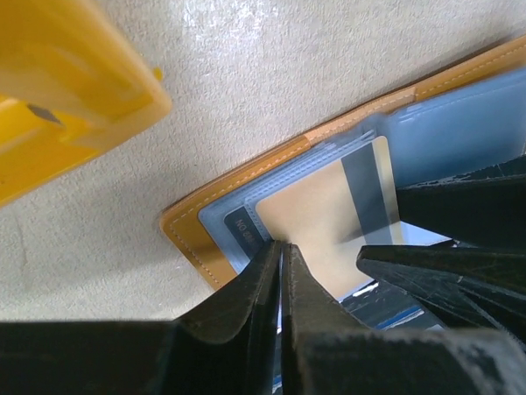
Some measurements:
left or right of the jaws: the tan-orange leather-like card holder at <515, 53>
Right.
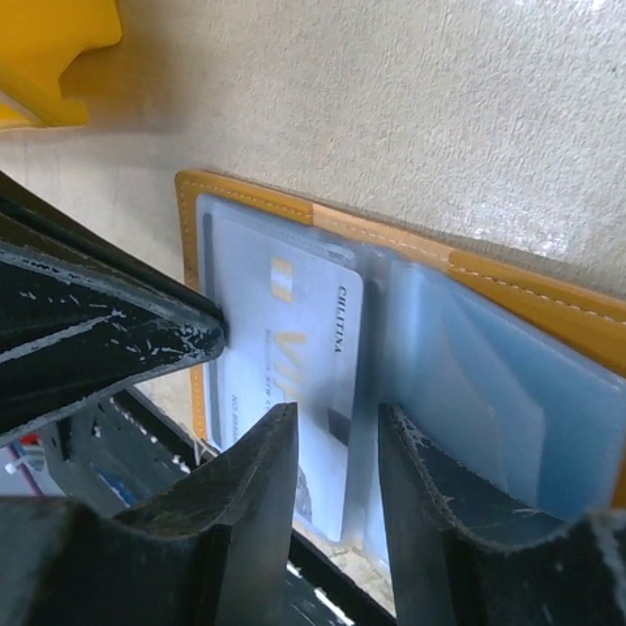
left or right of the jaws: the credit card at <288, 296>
Left.
